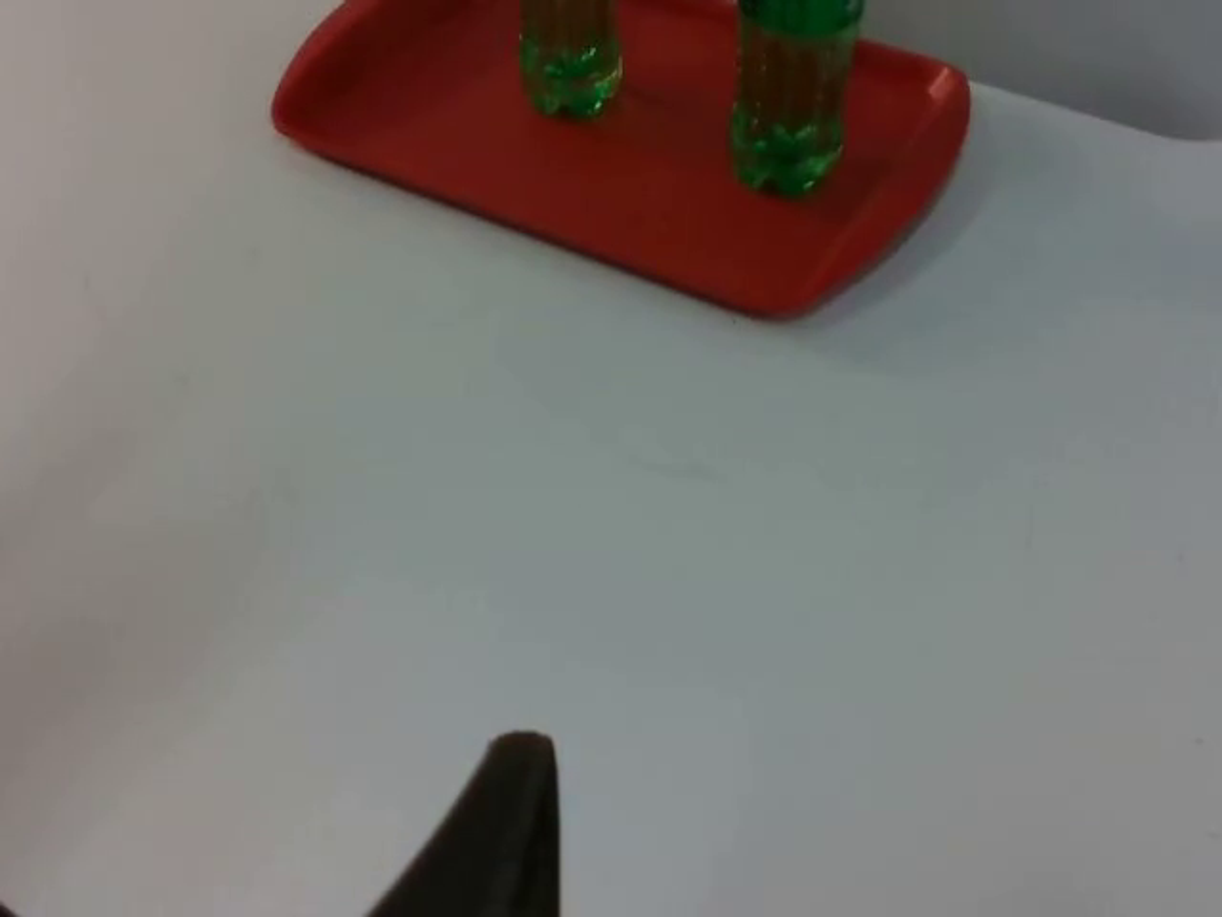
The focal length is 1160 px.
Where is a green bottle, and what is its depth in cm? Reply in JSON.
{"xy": [795, 42], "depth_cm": 58.0}
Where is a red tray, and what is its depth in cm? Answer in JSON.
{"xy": [401, 90], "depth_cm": 71.5}
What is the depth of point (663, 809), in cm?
41.6
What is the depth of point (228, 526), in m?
0.50
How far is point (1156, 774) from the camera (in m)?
0.42
